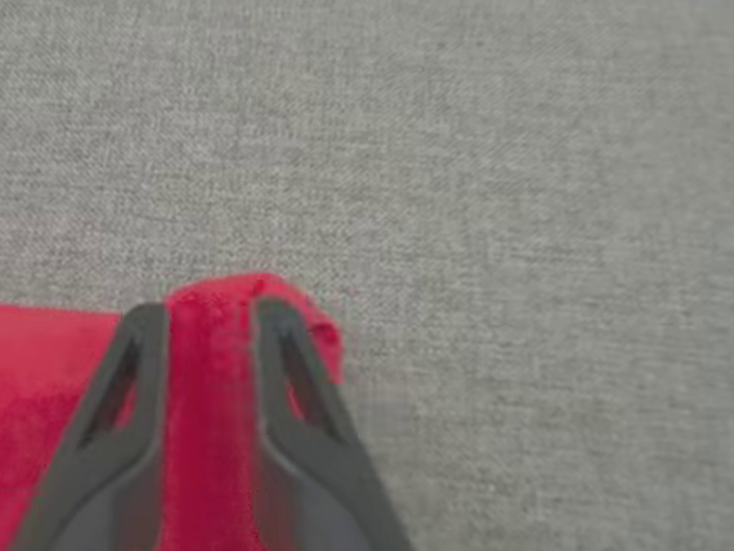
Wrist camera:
The spot at (308, 442) appears at a camera distance of 7.9 centimeters.
The distance from the spot at (308, 442) to the spot at (618, 532) is 5.6 centimeters.
From where the picture was taken, the spot at (556, 28) is about 14.9 centimeters away.
The spot at (656, 244) lies at roughly 13.3 centimeters from the camera.
Relative to the camera, the spot at (537, 242) sits at a depth of 13.1 centimeters.
The spot at (590, 100) sits 14.3 centimeters from the camera.
